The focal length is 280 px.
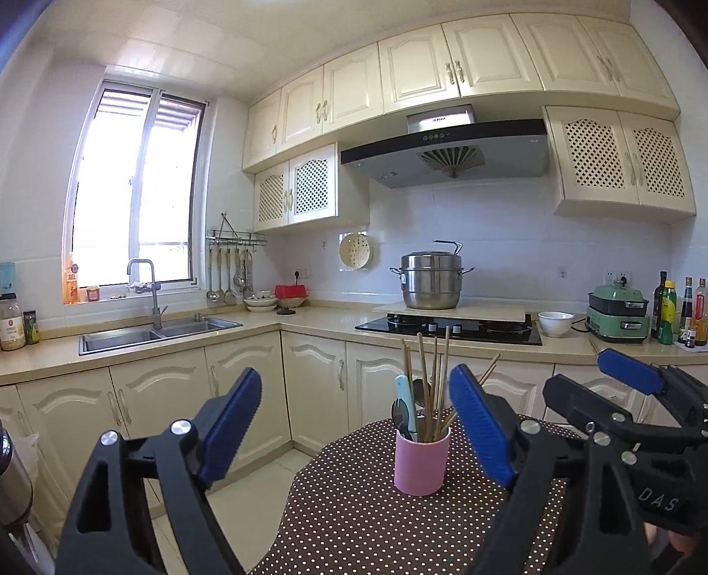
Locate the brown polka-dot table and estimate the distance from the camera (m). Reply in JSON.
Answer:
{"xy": [351, 527], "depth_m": 0.274}

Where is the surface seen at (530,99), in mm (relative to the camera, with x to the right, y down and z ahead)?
(725, -786, 782)

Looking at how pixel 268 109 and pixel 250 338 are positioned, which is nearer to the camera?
pixel 250 338

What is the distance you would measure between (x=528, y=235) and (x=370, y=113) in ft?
3.186

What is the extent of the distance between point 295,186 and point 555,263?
1.517m

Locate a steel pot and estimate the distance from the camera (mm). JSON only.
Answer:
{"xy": [431, 280], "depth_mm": 1137}

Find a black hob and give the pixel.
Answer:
(455, 324)

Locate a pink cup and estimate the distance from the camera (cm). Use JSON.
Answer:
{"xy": [421, 462], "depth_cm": 32.6}

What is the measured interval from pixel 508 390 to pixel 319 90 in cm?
173.1

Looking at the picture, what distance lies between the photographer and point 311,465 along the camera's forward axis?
1.377 feet

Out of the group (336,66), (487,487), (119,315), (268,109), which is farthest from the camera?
(268,109)

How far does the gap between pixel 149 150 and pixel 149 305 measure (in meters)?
0.972

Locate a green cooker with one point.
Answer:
(619, 312)

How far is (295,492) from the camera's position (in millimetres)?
346

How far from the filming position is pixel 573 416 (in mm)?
86

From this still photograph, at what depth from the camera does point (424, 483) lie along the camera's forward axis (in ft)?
1.080

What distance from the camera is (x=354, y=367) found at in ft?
3.692

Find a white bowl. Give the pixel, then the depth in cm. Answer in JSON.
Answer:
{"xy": [555, 323], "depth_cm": 82.0}

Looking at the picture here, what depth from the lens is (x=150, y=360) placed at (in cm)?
80.2

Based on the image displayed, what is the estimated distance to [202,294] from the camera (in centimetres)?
154.8

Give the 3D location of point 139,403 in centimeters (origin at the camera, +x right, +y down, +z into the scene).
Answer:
(-78.9, 41.9, 73.4)

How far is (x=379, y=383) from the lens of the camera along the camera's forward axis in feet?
3.490
